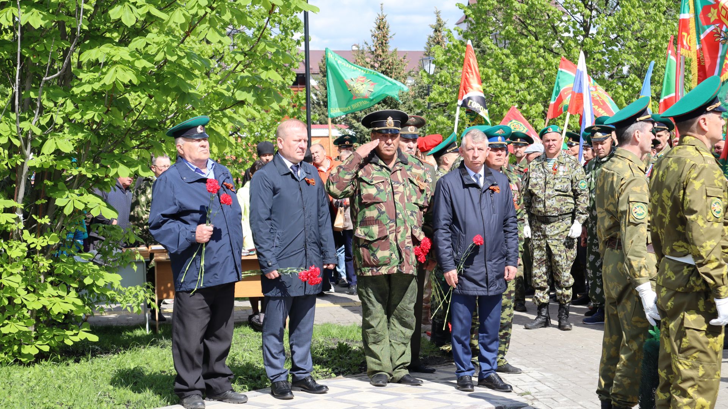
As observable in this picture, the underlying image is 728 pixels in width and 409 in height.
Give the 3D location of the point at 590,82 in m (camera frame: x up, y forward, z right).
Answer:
(2.49, 15.04, 4.62)

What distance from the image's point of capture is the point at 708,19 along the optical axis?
333 inches

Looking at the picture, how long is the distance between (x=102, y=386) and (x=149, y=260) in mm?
3394

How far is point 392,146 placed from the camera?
6609 millimetres

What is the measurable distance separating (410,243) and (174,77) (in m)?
2.56

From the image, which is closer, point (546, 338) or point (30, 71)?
point (30, 71)

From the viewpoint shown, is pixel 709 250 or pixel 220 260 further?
pixel 220 260

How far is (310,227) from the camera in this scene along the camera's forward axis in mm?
6160

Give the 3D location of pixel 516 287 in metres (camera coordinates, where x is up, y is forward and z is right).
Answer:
(-1.21, 10.67, 2.22)

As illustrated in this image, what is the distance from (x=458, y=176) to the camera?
6.49 m

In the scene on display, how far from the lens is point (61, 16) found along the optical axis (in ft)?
20.9

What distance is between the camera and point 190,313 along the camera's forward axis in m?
5.64

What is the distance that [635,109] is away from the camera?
516cm

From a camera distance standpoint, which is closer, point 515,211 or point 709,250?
point 709,250

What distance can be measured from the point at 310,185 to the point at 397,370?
1.80m

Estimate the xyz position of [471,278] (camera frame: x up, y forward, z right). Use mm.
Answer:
(-634, 6328, 925)

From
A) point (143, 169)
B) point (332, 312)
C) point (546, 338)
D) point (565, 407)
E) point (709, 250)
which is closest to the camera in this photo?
point (709, 250)

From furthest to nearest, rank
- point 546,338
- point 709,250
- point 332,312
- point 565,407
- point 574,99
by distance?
point 574,99, point 332,312, point 546,338, point 565,407, point 709,250

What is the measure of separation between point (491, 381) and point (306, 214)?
2.12m

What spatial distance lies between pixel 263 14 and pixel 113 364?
28.7 ft

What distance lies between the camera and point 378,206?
6445 mm

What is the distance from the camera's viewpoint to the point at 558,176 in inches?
371

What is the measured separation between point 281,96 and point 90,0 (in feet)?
6.26
